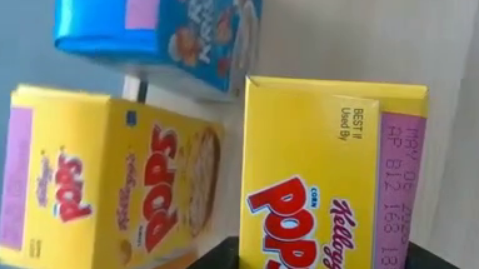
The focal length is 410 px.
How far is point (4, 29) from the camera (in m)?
0.420
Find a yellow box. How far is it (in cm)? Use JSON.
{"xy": [325, 229], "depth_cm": 9.0}
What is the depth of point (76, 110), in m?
0.144
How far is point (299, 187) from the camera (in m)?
0.090
